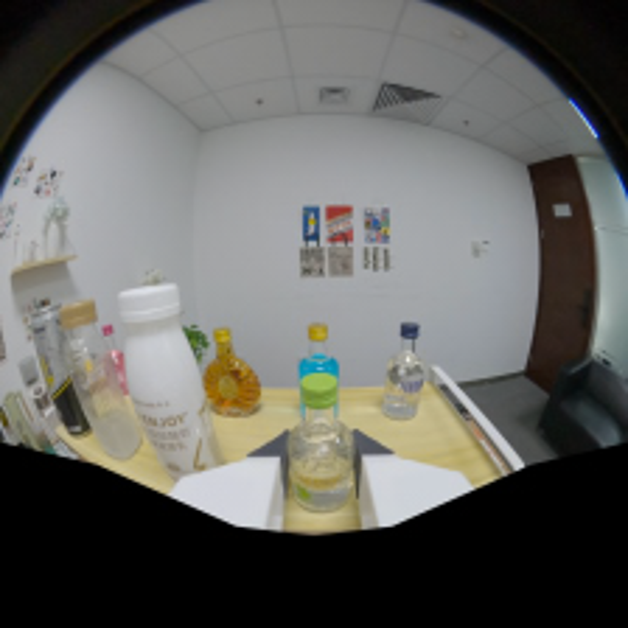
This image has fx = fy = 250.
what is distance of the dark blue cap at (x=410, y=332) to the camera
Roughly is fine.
22 cm
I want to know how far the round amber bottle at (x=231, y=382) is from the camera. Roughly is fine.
23 cm
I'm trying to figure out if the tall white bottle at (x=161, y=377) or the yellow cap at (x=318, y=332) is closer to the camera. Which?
the tall white bottle
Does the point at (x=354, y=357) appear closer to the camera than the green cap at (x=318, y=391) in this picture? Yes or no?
no
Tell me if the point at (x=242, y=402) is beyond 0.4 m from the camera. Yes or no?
no
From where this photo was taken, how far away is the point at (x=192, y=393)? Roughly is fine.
13 cm
